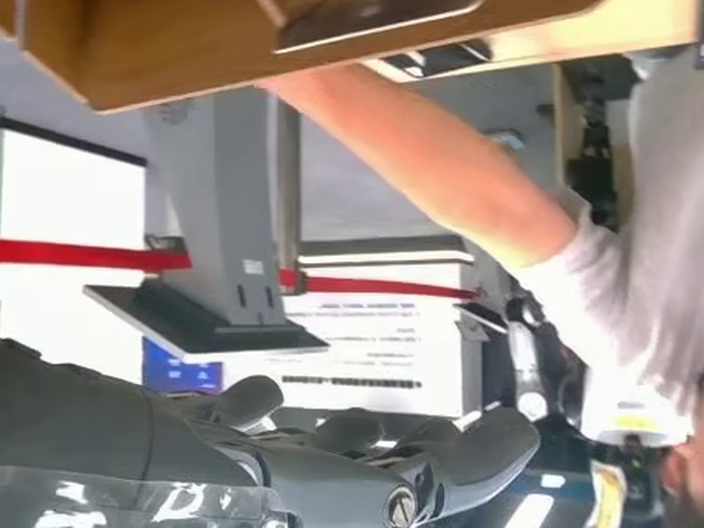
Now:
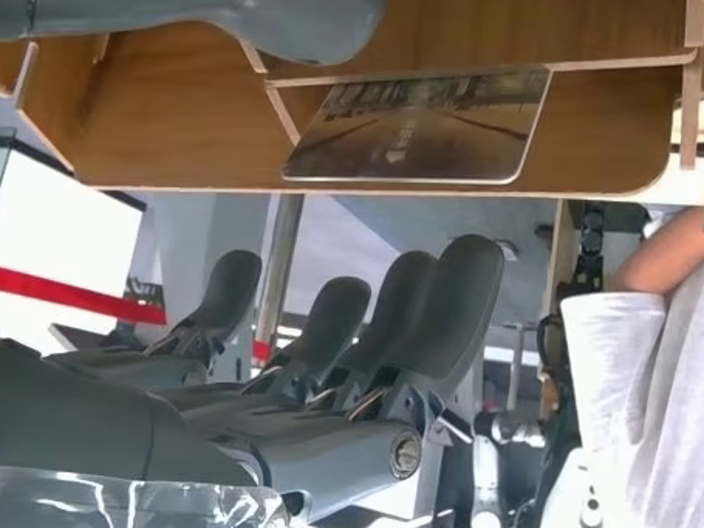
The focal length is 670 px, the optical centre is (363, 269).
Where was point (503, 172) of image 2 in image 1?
[465, 1]
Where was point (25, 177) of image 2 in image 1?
[25, 153]
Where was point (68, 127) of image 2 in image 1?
[72, 61]
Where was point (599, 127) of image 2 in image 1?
out of view
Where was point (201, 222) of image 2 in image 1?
[205, 167]
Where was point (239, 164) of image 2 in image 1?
[235, 60]
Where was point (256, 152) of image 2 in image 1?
[247, 46]
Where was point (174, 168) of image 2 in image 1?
[176, 76]
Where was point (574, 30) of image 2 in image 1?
out of view
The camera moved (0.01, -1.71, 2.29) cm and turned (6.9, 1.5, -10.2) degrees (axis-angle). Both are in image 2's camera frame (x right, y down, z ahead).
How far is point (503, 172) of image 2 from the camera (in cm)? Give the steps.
Match in image 1: (465, 1)
Lens distortion: small
With the camera's turn undone = (465, 1) rotated by (-6.9, -1.5, 10.2) degrees = (481, 111)
Disparity in y = 111 − 172 = -61 px
Pixels from centre = 111 − 269 = -158 px
Depth = (focal length × move down − pixels from centre × move ahead) / disparity = (670 × (-1.71) − (-158) × 2.29) / (-61) = (-1145.7 − (-361.82)) / (-61) = -783.88 / (-61) = 12.9 cm
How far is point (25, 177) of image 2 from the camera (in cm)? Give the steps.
Match in image 1: (25, 153)
Lens distortion: small
With the camera's turn undone = (25, 153) rotated by (-6.9, -1.5, 10.2) degrees = (28, 174)
Disparity in x = 28 − 25 = 3 px, too small to triangulate
Depth ≈ 323.0 cm
